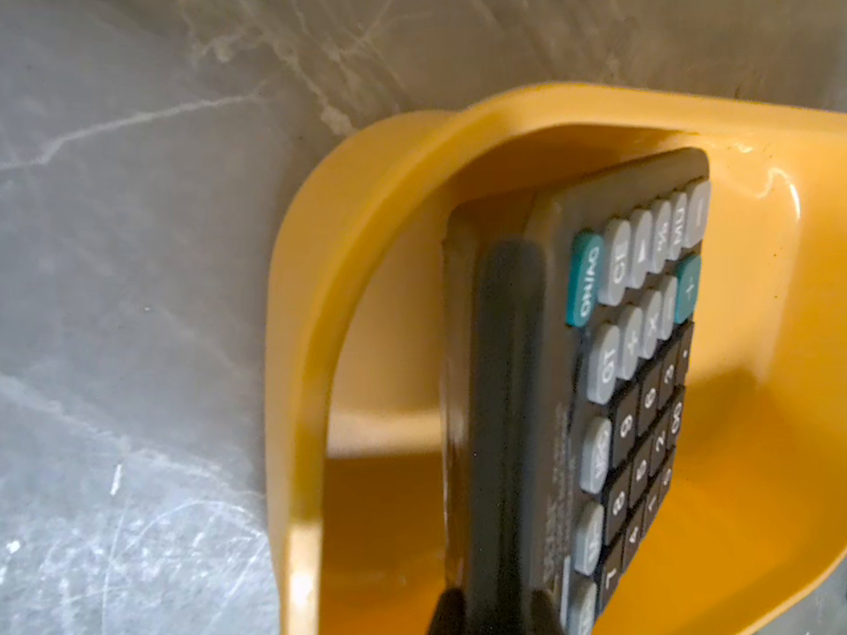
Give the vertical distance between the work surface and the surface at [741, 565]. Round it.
5 cm

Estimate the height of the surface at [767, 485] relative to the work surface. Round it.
4 cm

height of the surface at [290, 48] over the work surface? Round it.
0 cm

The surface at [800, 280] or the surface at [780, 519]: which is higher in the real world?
The surface at [780, 519]

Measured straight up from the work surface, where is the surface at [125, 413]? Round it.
0 cm

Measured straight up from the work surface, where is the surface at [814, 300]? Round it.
2 cm

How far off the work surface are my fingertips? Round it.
8 cm

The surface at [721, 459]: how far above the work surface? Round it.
2 cm

